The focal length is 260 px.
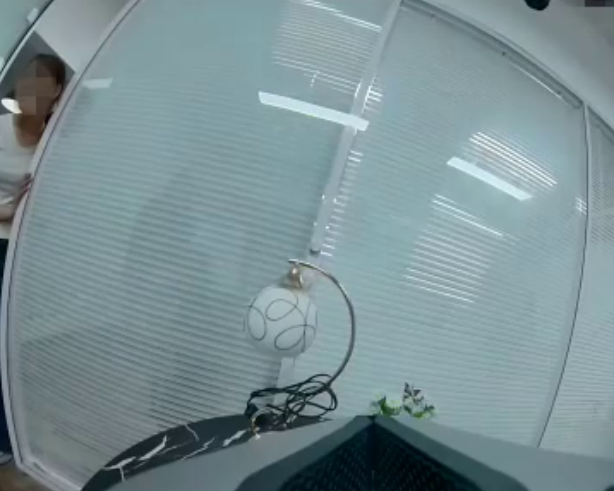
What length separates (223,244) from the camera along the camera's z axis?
0.747 metres

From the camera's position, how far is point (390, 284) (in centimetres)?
71.8

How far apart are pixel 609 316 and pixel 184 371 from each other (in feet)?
5.852

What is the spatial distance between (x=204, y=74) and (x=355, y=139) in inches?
22.04

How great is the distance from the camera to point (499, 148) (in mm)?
785

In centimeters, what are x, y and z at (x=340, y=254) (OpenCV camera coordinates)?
(9.3, 2.6, 73.5)

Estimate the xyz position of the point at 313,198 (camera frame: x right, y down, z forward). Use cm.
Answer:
(1.5, -13.6, 76.1)

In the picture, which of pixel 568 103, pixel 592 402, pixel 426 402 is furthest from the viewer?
pixel 568 103

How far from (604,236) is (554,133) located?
1.806 ft

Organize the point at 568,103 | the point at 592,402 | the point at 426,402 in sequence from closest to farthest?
the point at 426,402 < the point at 592,402 < the point at 568,103

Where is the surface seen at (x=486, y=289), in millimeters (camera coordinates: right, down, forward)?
(582, 128, 706)

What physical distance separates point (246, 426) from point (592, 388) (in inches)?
58.30

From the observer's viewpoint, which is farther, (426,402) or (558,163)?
(558,163)

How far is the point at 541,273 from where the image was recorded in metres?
0.709

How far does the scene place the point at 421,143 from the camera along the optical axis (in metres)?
0.785

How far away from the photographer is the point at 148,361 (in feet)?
2.308

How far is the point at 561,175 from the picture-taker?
2.529 feet

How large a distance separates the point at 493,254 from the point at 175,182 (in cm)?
102.8

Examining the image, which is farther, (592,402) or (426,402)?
(592,402)

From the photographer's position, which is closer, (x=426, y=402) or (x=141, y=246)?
(x=426, y=402)

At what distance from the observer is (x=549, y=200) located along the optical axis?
754mm

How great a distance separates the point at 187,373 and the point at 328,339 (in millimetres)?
428

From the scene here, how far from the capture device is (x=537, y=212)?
746mm
